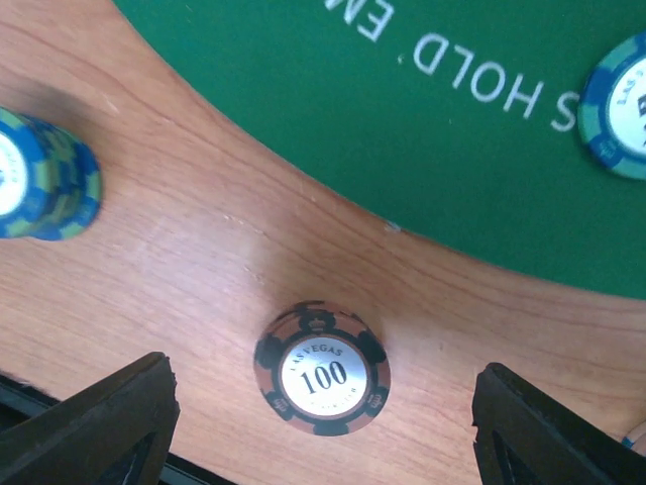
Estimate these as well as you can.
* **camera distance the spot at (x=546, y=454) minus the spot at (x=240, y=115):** -0.060 meters.
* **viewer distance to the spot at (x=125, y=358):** 0.146 meters.
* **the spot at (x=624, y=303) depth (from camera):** 0.122 meters.
